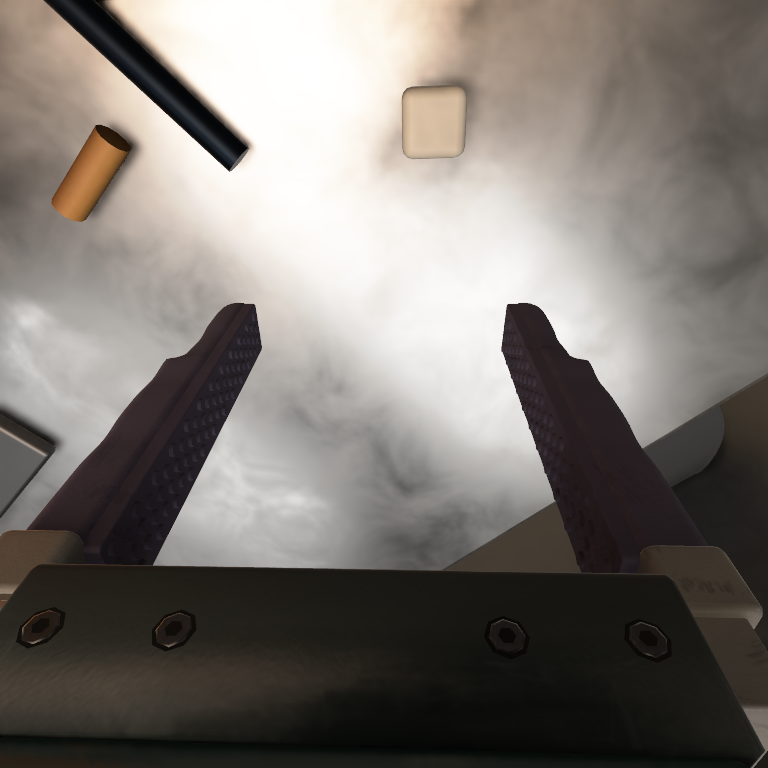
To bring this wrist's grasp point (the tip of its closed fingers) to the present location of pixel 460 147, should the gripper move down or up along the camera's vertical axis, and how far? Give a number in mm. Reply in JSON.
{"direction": "up", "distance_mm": 92}

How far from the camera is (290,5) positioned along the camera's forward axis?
9.22 inches

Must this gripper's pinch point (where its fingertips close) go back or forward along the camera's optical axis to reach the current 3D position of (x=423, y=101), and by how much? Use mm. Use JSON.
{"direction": "forward", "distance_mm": 60}

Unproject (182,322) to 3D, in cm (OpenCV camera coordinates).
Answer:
(-12.9, -3.9, 32.2)

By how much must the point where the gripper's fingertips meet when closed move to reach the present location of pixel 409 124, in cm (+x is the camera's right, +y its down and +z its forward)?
(1.3, -10.1, 6.5)

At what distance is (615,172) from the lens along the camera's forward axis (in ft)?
0.878

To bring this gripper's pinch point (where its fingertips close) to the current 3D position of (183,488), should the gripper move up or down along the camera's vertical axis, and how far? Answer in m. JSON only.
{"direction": "down", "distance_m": 0.042}

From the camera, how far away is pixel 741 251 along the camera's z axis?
287mm

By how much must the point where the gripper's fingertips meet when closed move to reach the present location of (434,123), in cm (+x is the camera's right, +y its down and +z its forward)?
(2.4, -10.1, 6.4)

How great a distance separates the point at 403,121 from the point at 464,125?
0.028 metres

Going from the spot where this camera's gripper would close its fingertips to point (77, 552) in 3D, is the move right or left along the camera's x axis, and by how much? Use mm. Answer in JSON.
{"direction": "left", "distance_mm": 47}

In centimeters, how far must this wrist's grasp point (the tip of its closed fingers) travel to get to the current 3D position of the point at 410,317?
15.1

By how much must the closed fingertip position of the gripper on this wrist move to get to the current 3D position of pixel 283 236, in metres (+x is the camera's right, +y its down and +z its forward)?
(-0.057, -0.066, 0.124)

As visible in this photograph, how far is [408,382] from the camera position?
0.340 metres

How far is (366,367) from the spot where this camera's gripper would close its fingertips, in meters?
0.168

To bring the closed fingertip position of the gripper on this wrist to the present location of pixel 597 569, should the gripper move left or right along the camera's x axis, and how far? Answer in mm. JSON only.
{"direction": "right", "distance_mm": 38}

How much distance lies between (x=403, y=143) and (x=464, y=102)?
32mm

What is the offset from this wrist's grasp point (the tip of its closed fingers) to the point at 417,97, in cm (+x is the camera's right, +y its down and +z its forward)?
(1.6, -11.0, 5.9)

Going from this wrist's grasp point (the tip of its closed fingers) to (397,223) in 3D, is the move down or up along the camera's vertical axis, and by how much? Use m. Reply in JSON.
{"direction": "up", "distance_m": 0.072}

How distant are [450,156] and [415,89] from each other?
1.29 inches
